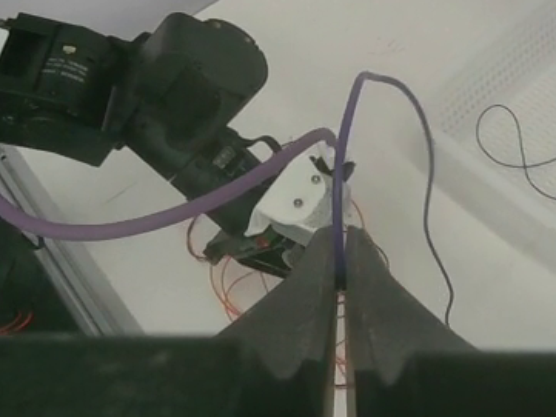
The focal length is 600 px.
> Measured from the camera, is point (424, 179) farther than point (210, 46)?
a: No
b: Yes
b
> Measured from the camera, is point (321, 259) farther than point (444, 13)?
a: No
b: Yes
a
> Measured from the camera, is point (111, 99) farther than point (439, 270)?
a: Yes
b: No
b
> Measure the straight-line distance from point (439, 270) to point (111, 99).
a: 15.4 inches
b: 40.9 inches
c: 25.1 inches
a
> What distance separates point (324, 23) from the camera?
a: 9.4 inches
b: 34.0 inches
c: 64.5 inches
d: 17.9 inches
b
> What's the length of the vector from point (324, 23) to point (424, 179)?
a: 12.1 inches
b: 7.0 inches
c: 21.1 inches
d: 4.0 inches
a
